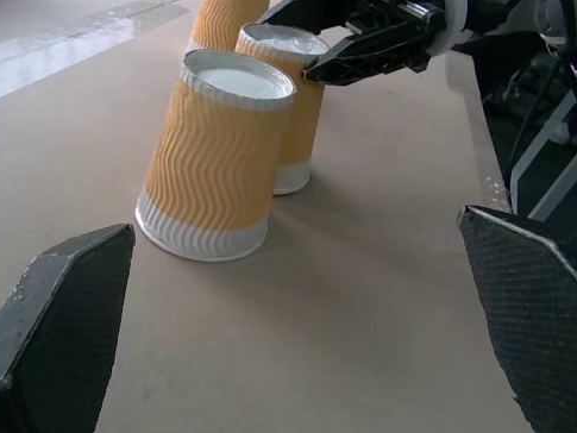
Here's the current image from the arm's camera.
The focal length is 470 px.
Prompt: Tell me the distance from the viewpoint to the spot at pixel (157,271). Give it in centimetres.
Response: 21.0 cm

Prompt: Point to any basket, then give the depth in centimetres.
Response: The camera can't see the basket from here.

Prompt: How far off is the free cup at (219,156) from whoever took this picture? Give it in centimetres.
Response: 20.0 cm

